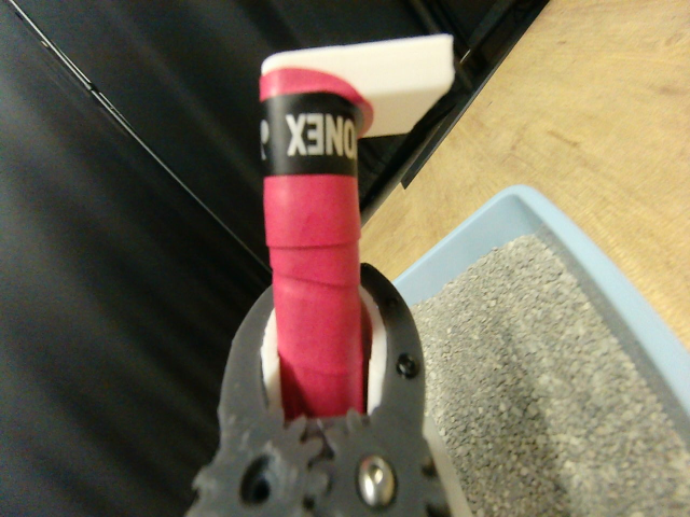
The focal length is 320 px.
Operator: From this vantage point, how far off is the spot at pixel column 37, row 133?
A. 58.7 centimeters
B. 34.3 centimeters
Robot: A
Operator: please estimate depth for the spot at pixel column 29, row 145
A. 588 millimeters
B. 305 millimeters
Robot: A
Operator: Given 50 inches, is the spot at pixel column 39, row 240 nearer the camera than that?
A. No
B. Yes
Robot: B
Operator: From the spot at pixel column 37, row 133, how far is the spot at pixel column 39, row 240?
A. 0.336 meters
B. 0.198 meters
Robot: B
